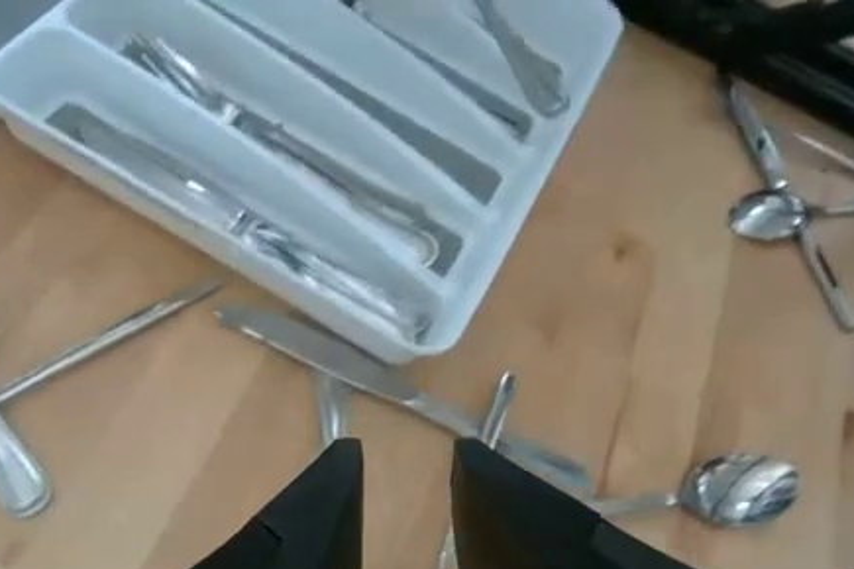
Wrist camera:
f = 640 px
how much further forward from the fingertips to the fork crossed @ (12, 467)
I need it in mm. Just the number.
147
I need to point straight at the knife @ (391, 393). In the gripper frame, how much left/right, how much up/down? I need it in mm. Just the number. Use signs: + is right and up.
[7, -72]
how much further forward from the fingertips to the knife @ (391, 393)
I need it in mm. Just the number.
204
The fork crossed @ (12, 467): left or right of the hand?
left
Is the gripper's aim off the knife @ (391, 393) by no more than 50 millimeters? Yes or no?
No.
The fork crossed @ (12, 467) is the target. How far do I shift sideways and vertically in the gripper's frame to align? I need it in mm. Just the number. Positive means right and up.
[-161, -84]
